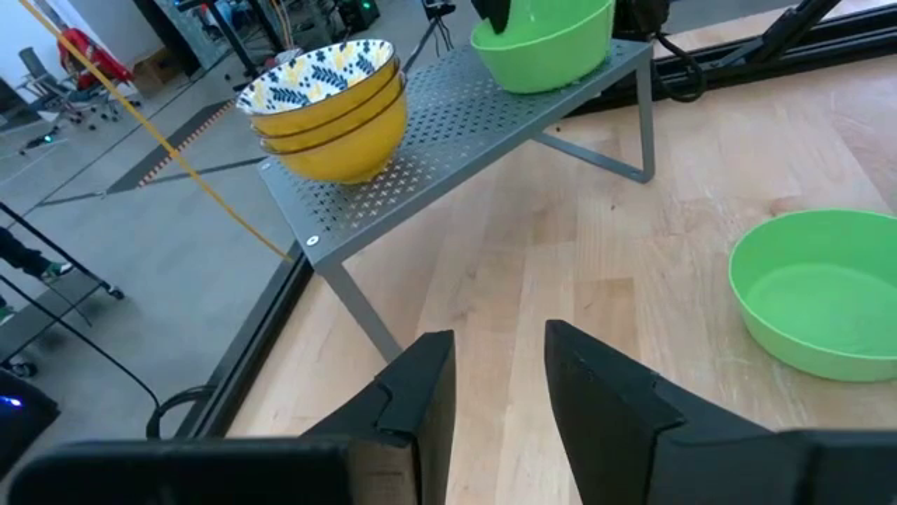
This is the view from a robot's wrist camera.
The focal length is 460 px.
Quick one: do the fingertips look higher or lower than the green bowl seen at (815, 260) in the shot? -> lower
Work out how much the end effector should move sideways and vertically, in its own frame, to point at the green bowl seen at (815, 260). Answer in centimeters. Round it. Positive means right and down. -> 24, 5
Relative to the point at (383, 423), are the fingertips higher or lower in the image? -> higher
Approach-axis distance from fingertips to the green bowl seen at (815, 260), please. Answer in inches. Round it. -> 8
